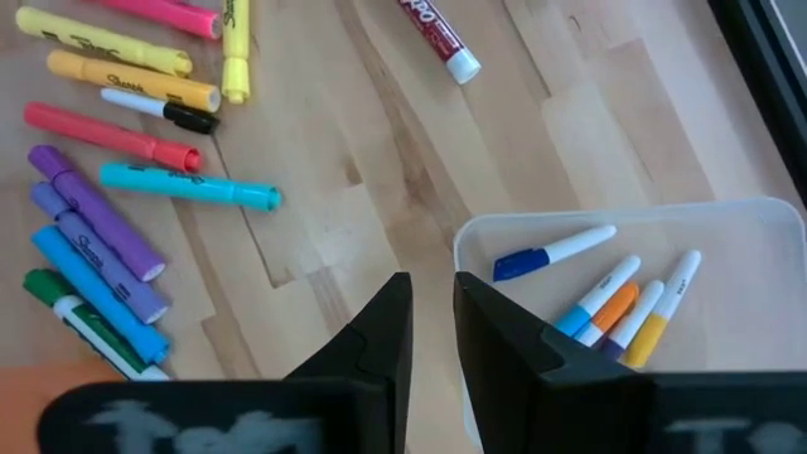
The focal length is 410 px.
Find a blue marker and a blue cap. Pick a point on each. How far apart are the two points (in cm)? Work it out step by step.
Blue marker: pixel (130, 177), depth ≈ 27.4 cm
Blue cap: pixel (525, 260), depth ≈ 27.0 cm
Difference across the image ≈ 27.0 cm
Depth difference = 27.4 − 27.0 = 0.4 cm
Straight-line distance = √(difference across the image² + depth difference²) = √(27.0² + 0.4²) = 27.0 cm
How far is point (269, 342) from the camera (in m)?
0.284
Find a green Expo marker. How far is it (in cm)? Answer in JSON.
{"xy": [46, 284], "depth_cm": 27.5}
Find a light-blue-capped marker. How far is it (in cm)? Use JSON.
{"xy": [589, 304], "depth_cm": 26.7}
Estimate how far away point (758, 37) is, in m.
0.268
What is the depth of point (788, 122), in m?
0.267
